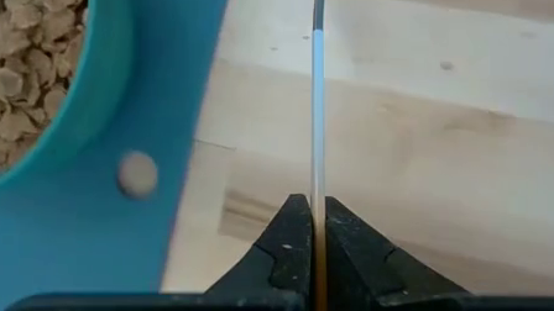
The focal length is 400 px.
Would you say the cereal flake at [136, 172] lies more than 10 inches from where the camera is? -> no
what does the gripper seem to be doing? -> it seems to be holding a long thin stick-like thing upright over the table, near some food.
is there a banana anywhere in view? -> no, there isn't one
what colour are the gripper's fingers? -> the gripper's fingers are black.
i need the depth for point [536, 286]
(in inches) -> about 6.9 inches
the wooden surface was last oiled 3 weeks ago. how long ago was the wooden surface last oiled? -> 3 weeks ago
